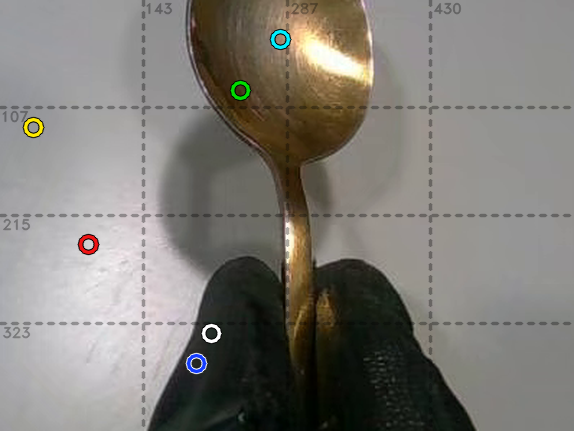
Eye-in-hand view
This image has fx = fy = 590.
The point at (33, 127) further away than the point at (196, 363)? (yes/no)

yes

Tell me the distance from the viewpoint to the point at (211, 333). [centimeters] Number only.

7.2

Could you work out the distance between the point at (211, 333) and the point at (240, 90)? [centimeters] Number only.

5.8

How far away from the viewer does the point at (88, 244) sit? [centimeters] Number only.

13.2

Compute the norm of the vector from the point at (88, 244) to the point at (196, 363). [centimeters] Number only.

7.4

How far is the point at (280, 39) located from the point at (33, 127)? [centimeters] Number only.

6.5

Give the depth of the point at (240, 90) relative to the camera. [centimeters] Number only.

11.5

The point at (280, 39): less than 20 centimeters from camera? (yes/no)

yes

